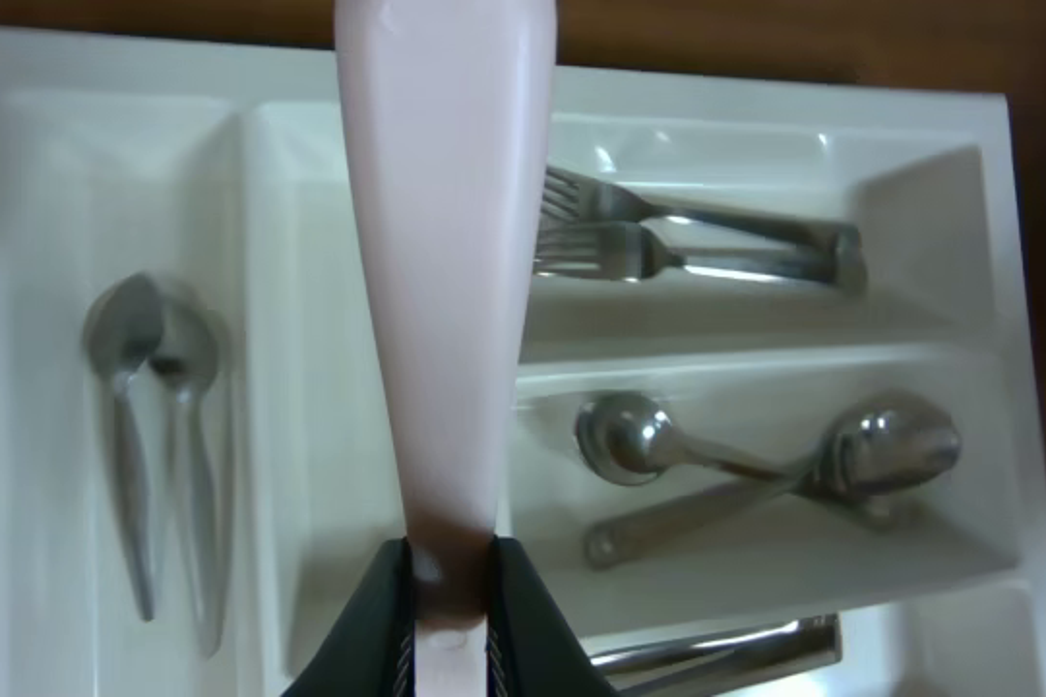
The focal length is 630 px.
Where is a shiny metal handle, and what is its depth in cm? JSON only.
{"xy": [130, 486], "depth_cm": 24.0}
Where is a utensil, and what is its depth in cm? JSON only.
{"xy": [126, 320], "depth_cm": 24.3}
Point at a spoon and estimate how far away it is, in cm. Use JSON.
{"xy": [888, 448], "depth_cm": 29.7}
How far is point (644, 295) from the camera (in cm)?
29.5
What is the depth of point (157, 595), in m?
0.240
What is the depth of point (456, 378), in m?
0.080
